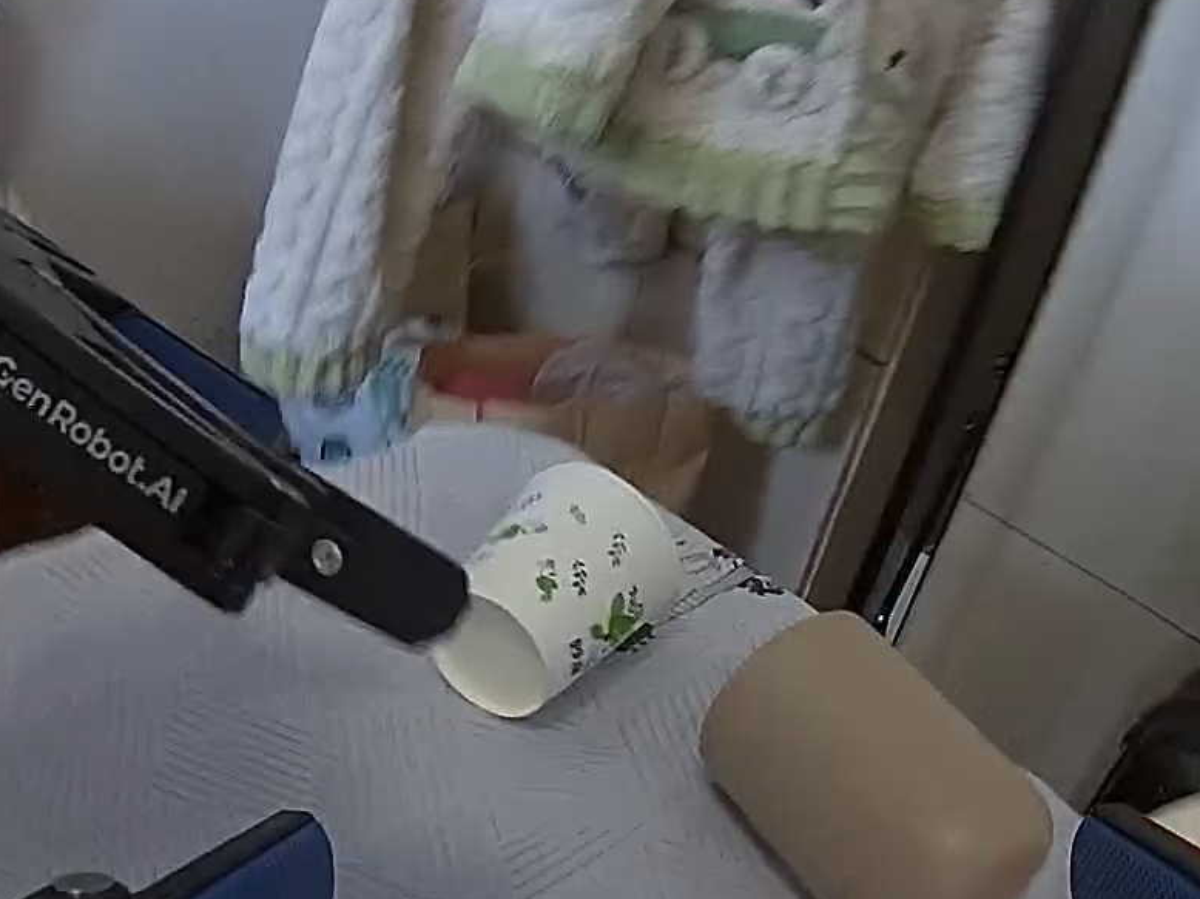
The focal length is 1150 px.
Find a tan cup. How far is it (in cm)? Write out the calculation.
Pixel: (878, 791)
Opposite edges: (790, 881), (955, 708)
Size in pixels = √((955 − 790)² + (881 − 708)²) = 239 px
Physical size ≈ 7.7 cm
Distance = focal length × physical size ÷ size in pixels = 1150 × 7.7 ÷ 239 = 37.1 cm
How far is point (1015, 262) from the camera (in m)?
0.986
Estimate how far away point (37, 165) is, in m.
1.168
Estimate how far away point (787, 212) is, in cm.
79.5
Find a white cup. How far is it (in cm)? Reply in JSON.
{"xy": [568, 589], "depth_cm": 39.6}
